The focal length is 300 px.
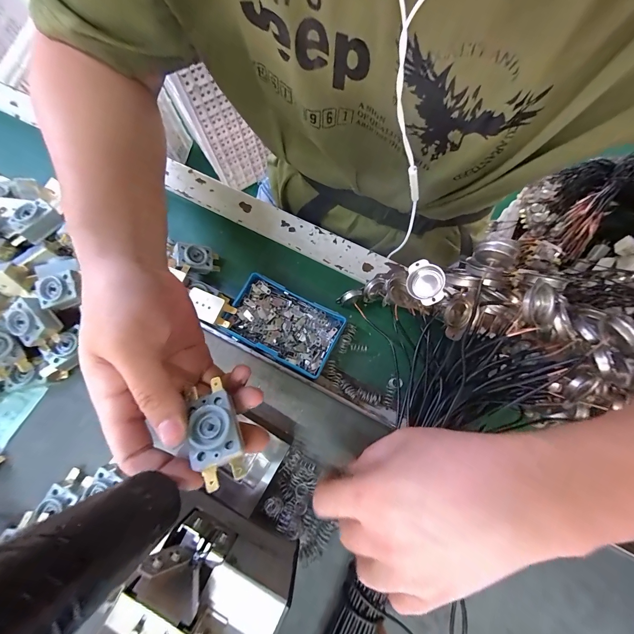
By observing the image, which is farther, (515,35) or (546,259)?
(546,259)

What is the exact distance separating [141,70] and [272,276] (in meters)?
0.207

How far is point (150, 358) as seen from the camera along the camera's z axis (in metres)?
0.156

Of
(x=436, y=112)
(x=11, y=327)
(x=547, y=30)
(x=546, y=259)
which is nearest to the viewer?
(x=547, y=30)

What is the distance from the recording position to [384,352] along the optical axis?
32.0cm

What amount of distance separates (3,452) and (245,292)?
268mm

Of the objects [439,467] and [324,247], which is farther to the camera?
[324,247]

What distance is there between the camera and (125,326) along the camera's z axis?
15.1 cm

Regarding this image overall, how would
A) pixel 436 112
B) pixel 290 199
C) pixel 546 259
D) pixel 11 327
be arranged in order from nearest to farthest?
pixel 436 112 < pixel 11 327 < pixel 290 199 < pixel 546 259

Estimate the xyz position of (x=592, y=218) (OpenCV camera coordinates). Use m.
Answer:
(0.530, -0.190, 0.569)

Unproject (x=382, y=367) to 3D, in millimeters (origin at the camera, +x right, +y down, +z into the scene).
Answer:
(70, 54, 319)

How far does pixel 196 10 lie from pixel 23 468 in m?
0.410

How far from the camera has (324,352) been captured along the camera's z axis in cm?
30.7

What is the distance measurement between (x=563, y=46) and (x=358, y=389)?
0.272 metres

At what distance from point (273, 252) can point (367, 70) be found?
0.192 meters

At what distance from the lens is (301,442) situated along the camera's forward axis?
27.4cm

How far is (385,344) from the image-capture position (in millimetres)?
321

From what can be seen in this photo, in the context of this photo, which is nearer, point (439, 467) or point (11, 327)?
point (439, 467)

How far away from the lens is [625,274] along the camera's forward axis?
0.541m

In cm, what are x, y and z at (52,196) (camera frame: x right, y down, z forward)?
(-30.8, -14.1, 34.4)

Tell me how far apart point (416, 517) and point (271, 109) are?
35.3cm

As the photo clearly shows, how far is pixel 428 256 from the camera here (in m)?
0.370

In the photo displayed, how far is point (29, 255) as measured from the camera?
0.290 meters
